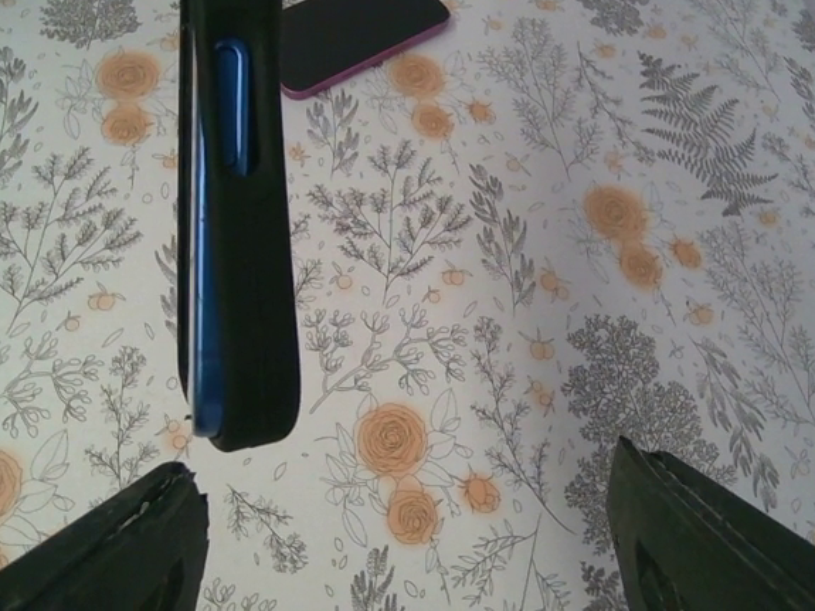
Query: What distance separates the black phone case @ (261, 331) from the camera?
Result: 9 centimetres
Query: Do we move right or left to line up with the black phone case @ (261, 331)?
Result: left
